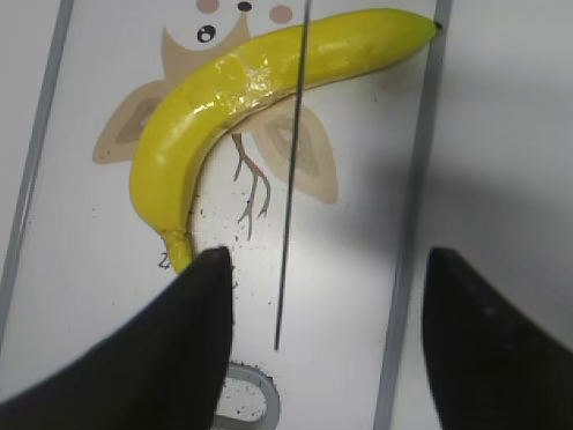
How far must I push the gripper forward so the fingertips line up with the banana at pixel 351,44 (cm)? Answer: 17.7 cm from the fingertips.
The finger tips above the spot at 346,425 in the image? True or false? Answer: True.
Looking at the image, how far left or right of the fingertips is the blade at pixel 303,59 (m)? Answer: Best guess: 0.010 m to the left.
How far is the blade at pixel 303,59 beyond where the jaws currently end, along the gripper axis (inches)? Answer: Approx. 7.0 in.
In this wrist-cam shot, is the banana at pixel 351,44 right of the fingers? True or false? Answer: True.
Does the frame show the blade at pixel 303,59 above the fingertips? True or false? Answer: True.
